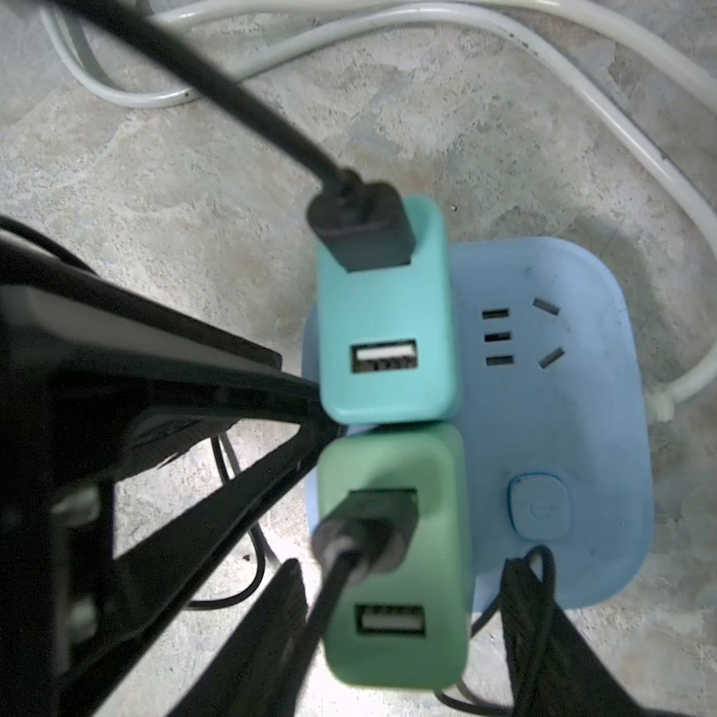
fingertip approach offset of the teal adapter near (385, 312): 0.6 cm.
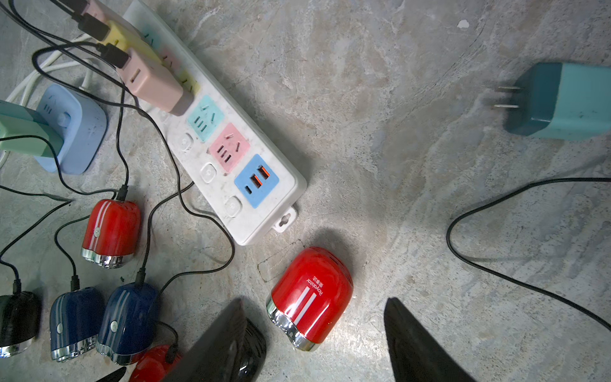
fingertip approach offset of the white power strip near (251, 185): 10.9 cm.
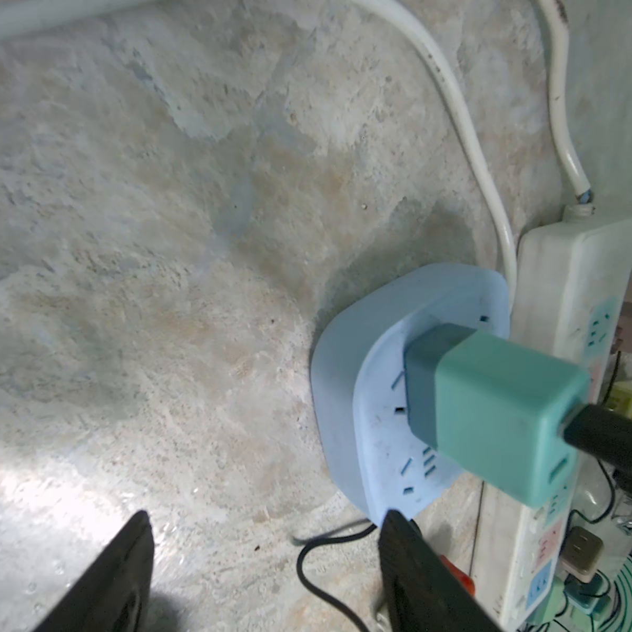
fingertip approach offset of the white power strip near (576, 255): 11.5 cm.
